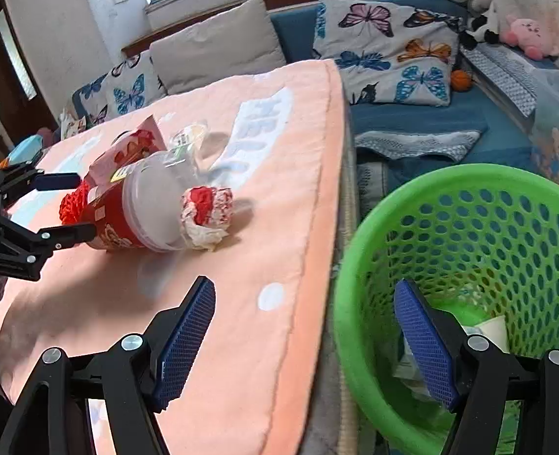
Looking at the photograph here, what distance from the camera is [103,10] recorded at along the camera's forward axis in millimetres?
1209

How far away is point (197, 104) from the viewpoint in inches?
21.54

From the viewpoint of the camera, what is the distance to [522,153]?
2.006 ft

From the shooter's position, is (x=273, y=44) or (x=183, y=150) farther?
(x=273, y=44)

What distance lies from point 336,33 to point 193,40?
60.6 cm

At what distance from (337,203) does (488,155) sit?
25.30 inches

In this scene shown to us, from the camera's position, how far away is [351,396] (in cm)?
16.5

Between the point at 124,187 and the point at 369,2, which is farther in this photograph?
the point at 369,2

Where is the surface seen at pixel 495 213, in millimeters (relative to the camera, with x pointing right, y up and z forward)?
(218, 10, 250)

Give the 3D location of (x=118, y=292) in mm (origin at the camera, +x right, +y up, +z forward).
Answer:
(-162, -68, 268)

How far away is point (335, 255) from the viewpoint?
0.236 meters

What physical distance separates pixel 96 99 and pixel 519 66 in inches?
73.40

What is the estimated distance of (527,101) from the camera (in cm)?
57.3

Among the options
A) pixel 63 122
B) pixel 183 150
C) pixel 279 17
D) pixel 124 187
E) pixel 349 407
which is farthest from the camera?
pixel 63 122

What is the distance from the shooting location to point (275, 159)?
1.127ft

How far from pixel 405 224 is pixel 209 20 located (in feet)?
4.082

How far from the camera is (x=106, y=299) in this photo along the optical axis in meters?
0.266

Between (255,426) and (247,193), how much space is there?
0.224 m

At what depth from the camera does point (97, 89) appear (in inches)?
49.86

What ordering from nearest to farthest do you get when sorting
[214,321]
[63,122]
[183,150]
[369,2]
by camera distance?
[214,321] → [183,150] → [369,2] → [63,122]

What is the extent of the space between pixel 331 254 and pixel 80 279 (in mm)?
284

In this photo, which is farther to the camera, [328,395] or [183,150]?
[183,150]

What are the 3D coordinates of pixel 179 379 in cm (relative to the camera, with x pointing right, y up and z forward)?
(-2.9, -4.4, 7.6)
